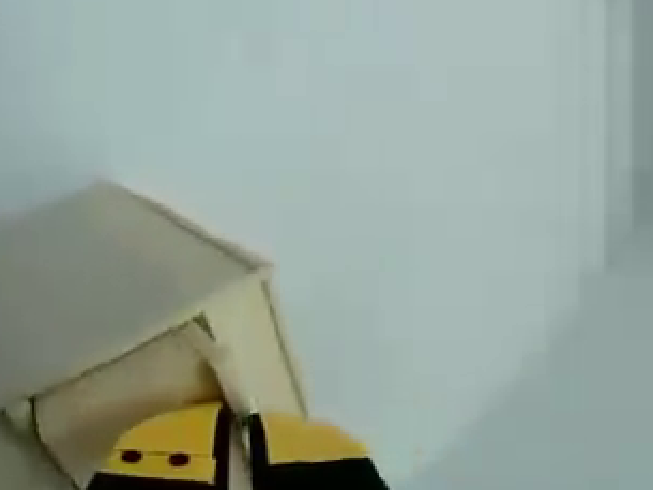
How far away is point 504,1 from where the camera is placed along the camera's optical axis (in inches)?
21.09

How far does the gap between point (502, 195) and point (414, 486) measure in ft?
1.757

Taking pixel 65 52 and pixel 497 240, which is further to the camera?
pixel 497 240

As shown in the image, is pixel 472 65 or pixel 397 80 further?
pixel 472 65

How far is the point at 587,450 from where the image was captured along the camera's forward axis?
2.310ft

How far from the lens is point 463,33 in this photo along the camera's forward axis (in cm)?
50.3

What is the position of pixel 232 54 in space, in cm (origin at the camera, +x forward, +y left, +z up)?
(32.7, 7.1, 14.9)

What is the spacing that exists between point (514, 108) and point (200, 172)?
0.487 m

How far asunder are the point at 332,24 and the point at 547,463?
81.4 cm

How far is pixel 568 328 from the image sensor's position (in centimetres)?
96.9

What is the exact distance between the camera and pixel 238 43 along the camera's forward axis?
32.8 centimetres

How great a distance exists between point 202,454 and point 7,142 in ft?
0.859

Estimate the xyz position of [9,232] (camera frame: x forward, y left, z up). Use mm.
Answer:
(251, 211, 5)

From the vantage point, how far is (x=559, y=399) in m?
0.822

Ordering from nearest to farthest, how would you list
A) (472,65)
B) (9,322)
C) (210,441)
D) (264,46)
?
(210,441) → (9,322) → (264,46) → (472,65)

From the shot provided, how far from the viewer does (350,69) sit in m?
0.407

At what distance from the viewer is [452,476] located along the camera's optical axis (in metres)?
0.752

